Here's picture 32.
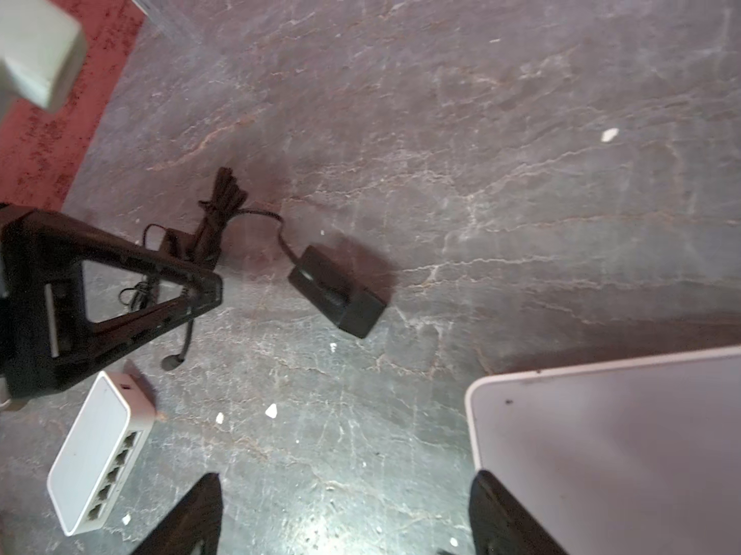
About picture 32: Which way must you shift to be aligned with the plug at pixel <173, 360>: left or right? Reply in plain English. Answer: The lateral correction needed for the plug at pixel <173, 360> is to the left.
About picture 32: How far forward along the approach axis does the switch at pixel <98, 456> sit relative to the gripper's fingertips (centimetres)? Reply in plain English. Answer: Looking down the gripper's axis, the fingertips are behind the switch at pixel <98, 456> by 13.1 centimeters.
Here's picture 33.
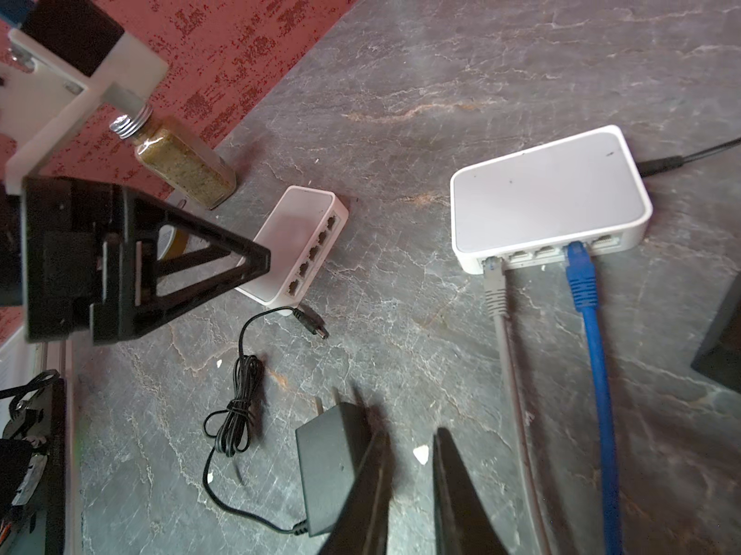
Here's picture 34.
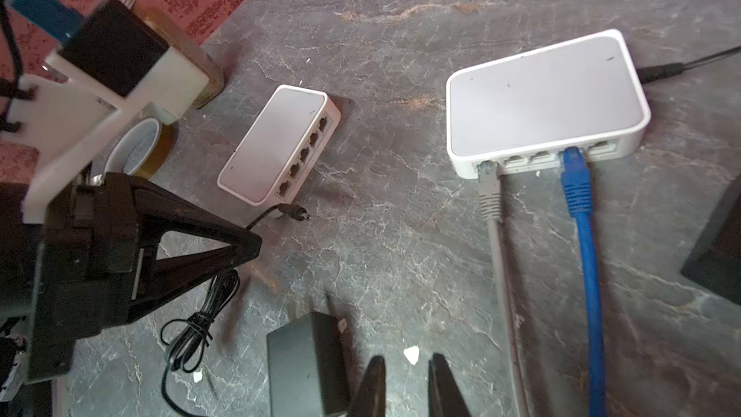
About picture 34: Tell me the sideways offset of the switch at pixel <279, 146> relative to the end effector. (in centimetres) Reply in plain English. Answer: I need to move sideways to line up with the switch at pixel <279, 146>, and the move is 9.6 centimeters left.
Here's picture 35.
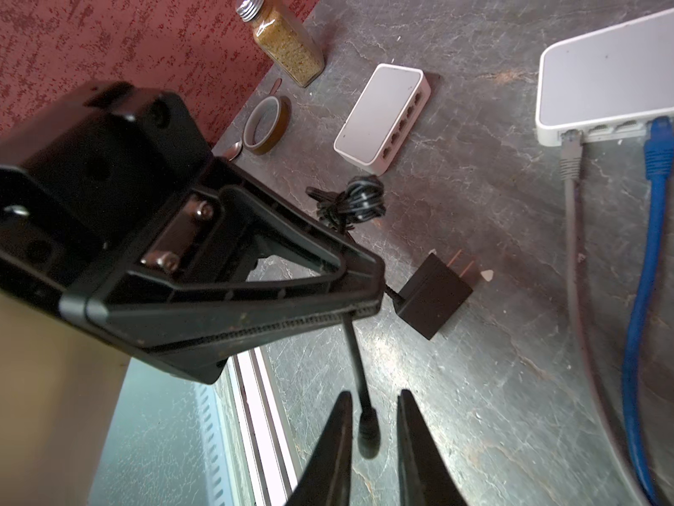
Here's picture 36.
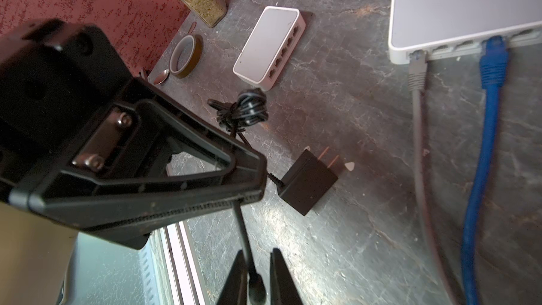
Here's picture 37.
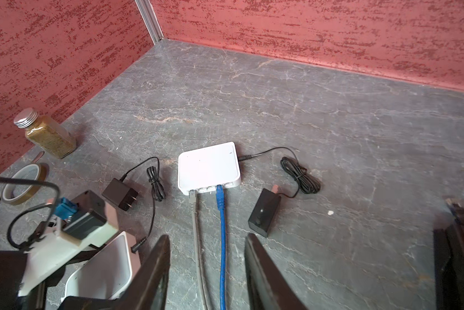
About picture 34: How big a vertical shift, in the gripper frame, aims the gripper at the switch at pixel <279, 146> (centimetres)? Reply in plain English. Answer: To bring the jaws onto the switch at pixel <279, 146> vertically in the wrist view, the gripper should travel 0.6 centimeters up.
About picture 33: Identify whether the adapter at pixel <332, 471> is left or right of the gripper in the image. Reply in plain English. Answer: The adapter at pixel <332, 471> is positioned to the gripper's left.
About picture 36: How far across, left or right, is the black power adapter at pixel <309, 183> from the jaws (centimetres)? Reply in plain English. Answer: To be in line with the black power adapter at pixel <309, 183>, the fingertips should slide 5.2 centimeters right.
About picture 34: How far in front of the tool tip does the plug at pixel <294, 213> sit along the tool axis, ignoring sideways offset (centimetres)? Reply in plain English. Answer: Along the gripper's pointing direction, the plug at pixel <294, 213> lies ahead of the fingertips by 14.6 centimeters.
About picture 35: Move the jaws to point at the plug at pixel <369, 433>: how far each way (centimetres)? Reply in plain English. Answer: The planar move that aligns the end effector with the plug at pixel <369, 433> is 0.1 centimeters right and 1.5 centimeters down.
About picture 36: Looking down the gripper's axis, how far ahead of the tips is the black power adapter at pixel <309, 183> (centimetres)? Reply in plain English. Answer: Along the tool axis, the black power adapter at pixel <309, 183> sits beyond the tool tip by 9.1 centimeters.
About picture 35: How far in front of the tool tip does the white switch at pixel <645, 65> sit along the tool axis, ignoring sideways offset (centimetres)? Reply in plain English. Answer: Ignoring sideways offset, the white switch at pixel <645, 65> is ahead of the fingertips along the tool axis by 14.3 centimeters.
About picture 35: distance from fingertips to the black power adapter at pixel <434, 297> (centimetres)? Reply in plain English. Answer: The black power adapter at pixel <434, 297> is located 12.0 centimeters from the end effector's fingertips.
